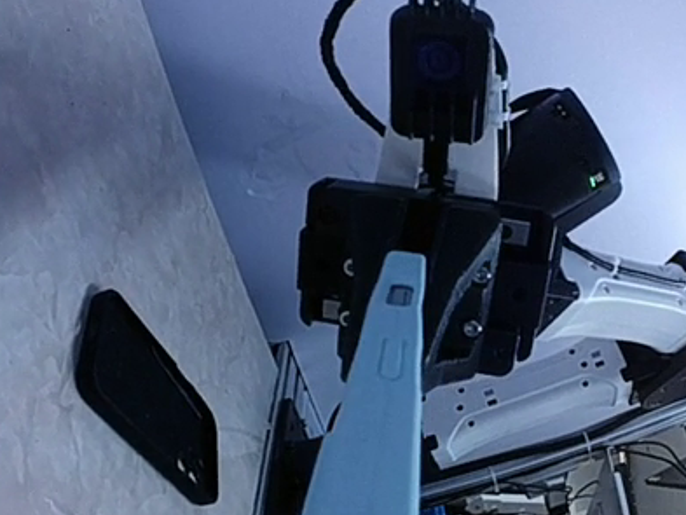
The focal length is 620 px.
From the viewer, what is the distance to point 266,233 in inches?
28.53

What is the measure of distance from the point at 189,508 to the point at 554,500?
69.2 centimetres

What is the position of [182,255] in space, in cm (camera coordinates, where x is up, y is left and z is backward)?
(0.1, 13.4, -50.4)

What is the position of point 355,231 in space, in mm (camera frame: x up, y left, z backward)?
(10, -4, -227)

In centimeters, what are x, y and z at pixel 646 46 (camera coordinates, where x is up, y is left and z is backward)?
(25.3, -36.5, -65.0)

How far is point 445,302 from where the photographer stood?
7.64 inches

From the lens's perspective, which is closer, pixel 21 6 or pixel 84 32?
pixel 21 6

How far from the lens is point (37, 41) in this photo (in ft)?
1.101

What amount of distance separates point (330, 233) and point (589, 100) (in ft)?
1.803

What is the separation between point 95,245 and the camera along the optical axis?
0.354 m

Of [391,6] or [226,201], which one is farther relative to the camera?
[226,201]

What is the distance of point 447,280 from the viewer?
0.653 feet

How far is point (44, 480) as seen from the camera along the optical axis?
0.773ft

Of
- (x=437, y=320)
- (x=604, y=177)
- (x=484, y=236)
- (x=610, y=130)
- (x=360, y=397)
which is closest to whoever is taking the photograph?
(x=360, y=397)

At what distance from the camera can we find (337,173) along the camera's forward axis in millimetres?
704

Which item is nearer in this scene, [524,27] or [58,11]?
[58,11]

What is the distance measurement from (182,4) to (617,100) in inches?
20.32

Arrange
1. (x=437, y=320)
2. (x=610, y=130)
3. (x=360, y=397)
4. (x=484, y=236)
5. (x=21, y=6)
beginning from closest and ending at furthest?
(x=360, y=397) < (x=437, y=320) < (x=484, y=236) < (x=21, y=6) < (x=610, y=130)

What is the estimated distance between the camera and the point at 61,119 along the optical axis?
349 millimetres

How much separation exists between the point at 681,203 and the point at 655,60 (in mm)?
190

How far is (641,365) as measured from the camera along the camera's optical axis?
52.0 cm

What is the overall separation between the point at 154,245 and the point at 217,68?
29.0 centimetres

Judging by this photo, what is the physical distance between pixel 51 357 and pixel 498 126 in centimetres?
22.9
